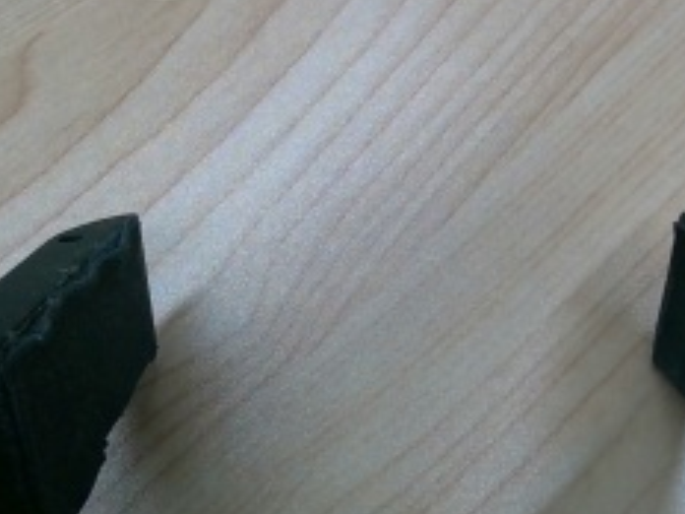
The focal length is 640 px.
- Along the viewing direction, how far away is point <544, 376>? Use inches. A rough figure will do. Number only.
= 4
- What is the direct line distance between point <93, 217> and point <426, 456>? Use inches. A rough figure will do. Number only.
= 3
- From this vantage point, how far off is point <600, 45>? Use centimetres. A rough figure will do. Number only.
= 13
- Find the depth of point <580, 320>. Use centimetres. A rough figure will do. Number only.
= 10
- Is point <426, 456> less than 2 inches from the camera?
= No
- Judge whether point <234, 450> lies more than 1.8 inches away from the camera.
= Yes
